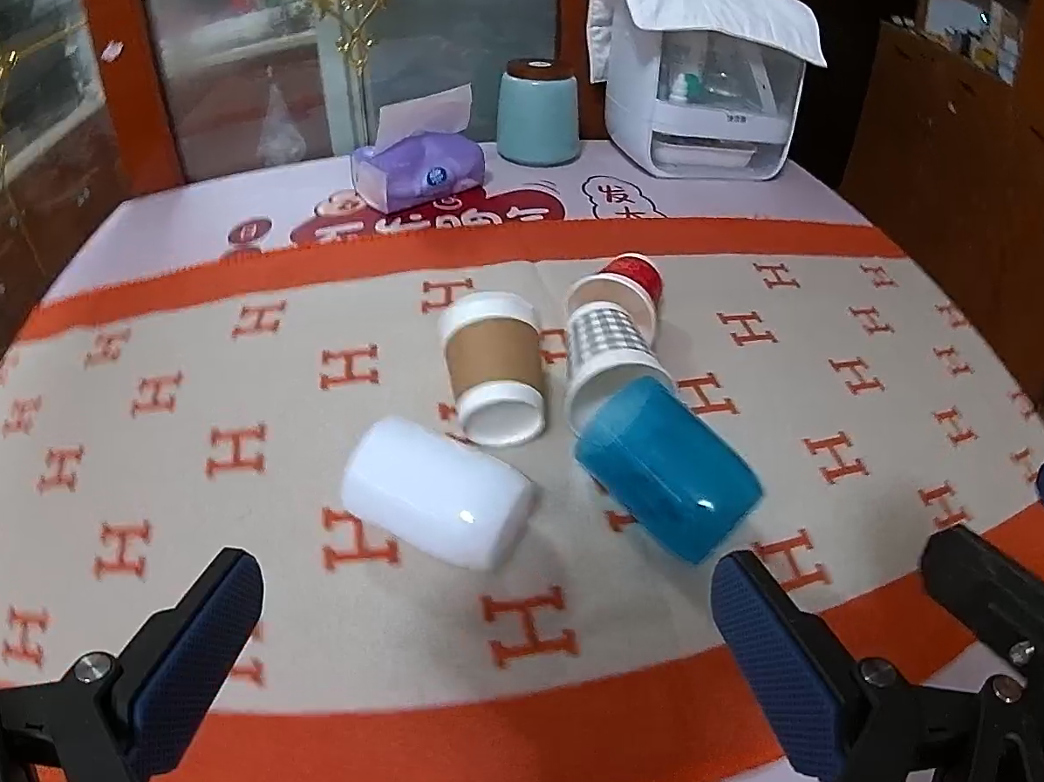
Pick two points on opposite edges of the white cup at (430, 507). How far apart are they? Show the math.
Actual size ~ 6.2 cm
Edge pixels: (412, 546), (461, 442)
Apparent size = sqrt((461 - 412)**2 + (546 - 442)**2) = 115 px
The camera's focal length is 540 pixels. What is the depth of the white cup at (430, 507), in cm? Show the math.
Distance from the camera = focal length * actual size / apparent size = 540 * 6.2 / 115 = 29.1 cm
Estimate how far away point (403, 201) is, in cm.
57.6
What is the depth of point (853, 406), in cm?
37.7
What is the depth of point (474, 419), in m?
0.342
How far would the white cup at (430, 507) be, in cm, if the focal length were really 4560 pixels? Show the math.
Distance from the camera = focal length * actual size / apparent size = 4560 * 6.2 / 115 = 245.8 cm
